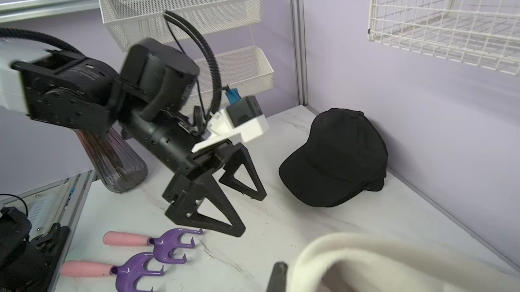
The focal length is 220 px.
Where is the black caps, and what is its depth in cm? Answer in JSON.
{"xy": [338, 159], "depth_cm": 44.7}
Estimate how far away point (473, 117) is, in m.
0.352
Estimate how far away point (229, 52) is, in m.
0.648
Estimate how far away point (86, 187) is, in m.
0.616
